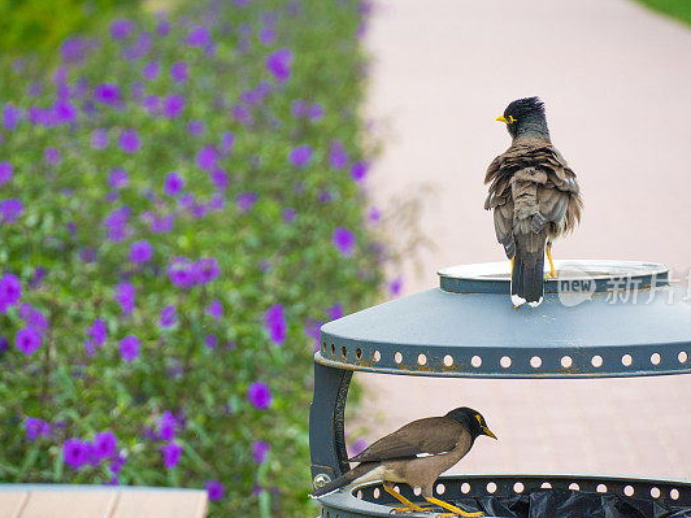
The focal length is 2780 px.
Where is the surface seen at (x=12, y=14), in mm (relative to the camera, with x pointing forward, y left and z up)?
(22518, 2703, 1981)

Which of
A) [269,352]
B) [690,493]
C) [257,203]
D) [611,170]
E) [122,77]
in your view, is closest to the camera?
[690,493]

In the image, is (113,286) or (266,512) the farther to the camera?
(113,286)

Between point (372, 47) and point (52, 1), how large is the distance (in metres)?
13.7

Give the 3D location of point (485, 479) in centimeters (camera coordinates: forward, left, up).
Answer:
(531, -27, -42)

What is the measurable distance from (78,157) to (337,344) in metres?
7.51

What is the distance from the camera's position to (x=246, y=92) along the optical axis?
17.3 metres

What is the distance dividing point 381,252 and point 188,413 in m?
4.86

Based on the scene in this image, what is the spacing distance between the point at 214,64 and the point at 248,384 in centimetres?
1198

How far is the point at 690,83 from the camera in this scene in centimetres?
3027

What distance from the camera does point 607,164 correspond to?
22.0m

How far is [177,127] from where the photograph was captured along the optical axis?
48.9 ft

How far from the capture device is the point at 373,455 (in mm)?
4661

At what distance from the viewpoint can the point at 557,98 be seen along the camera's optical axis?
28.1m

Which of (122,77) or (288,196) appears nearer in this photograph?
(288,196)

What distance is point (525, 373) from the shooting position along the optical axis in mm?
4305

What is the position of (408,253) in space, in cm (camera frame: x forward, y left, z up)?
(1352, -31, 3)

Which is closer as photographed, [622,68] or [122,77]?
[122,77]

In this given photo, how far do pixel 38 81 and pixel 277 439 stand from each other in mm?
9960

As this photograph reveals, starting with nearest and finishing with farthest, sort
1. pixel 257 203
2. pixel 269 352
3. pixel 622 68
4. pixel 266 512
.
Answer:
pixel 266 512, pixel 269 352, pixel 257 203, pixel 622 68

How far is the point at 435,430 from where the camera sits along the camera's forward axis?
4.74m

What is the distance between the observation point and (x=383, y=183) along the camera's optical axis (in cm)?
2032

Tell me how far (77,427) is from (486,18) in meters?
36.9
